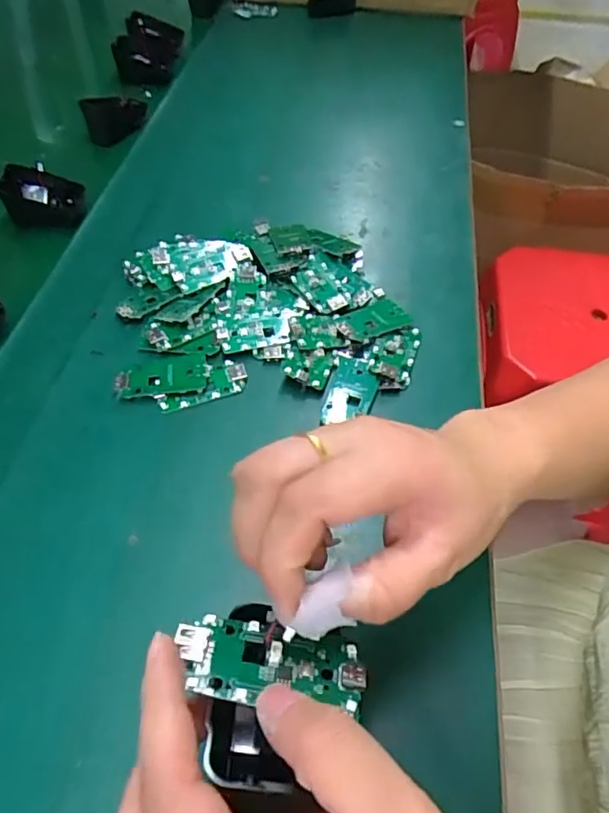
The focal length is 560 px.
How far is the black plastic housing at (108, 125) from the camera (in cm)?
60.5
